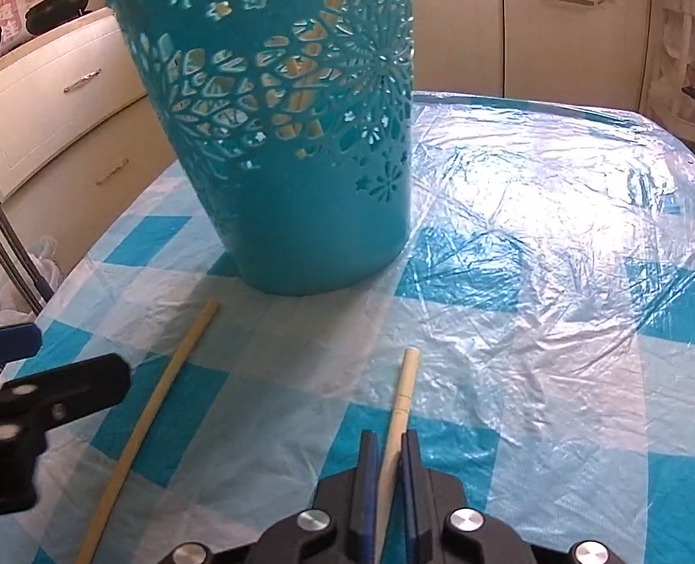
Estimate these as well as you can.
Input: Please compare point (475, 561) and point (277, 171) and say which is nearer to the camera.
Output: point (475, 561)
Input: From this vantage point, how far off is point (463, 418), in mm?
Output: 126
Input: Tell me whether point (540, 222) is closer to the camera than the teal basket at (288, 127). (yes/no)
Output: No.
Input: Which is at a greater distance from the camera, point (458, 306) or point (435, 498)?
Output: point (458, 306)
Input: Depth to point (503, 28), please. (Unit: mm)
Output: 796
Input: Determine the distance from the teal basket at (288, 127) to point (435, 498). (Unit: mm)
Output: 121
